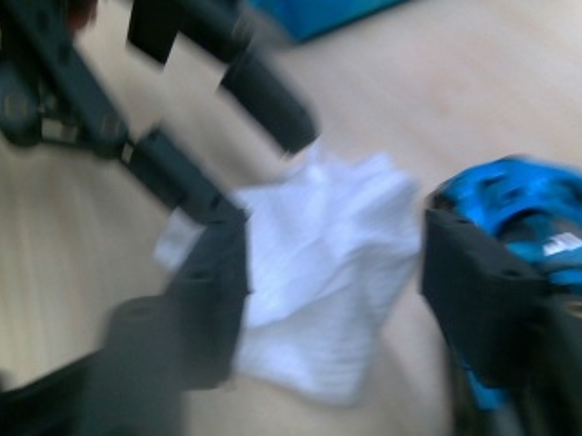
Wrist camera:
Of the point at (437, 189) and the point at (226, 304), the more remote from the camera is the point at (437, 189).
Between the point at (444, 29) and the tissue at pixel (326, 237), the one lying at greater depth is the point at (444, 29).
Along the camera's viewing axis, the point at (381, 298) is 143 millimeters out.
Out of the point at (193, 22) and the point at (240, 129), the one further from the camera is the point at (240, 129).
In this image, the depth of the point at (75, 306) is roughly 171 millimeters.
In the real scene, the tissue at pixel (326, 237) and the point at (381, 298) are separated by 35 millimeters, point to point.
